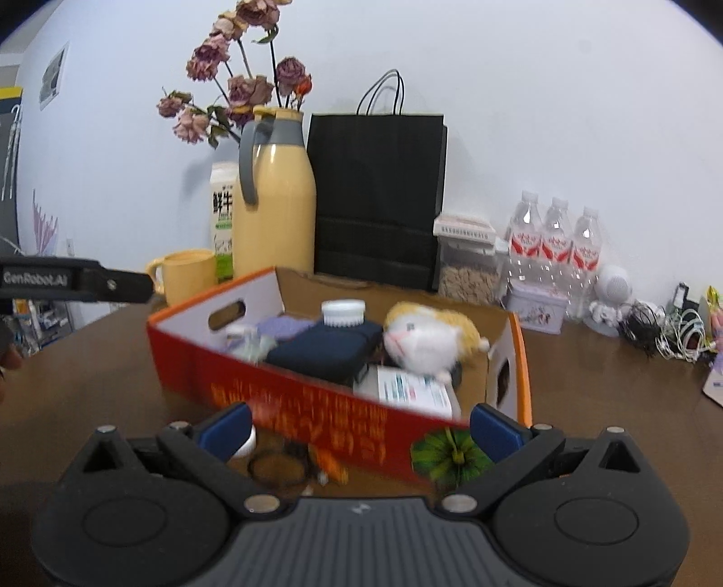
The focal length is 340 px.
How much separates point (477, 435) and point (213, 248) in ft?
2.041

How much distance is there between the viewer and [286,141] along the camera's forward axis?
17.72 inches

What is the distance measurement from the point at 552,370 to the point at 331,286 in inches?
12.54

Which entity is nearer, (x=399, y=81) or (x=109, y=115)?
(x=399, y=81)

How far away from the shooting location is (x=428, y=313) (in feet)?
1.060

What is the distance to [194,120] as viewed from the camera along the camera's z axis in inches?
18.77

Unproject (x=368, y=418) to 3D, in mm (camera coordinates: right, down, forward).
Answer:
(5, 59, 208)

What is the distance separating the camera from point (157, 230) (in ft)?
2.907

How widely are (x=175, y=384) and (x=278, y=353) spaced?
0.130 meters

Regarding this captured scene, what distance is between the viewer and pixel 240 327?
0.391 metres

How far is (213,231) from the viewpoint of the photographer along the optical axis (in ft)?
1.945

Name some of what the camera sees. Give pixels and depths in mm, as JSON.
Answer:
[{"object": "seed jar", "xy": [466, 262], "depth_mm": 527}, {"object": "white cap", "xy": [343, 313], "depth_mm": 308}, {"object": "white packet", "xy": [411, 389], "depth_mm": 259}, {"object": "tin", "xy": [538, 307], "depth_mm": 499}]

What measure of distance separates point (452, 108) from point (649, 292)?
566 mm

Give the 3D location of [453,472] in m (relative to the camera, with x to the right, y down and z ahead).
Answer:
(0.061, 0.098, 0.203)

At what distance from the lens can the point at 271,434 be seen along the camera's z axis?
0.256 metres

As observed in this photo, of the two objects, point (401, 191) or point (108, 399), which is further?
point (401, 191)

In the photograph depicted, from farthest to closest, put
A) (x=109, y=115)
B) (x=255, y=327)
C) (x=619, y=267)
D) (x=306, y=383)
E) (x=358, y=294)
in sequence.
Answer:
1. (x=109, y=115)
2. (x=619, y=267)
3. (x=358, y=294)
4. (x=255, y=327)
5. (x=306, y=383)

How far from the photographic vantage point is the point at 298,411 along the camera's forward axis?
23.0 centimetres
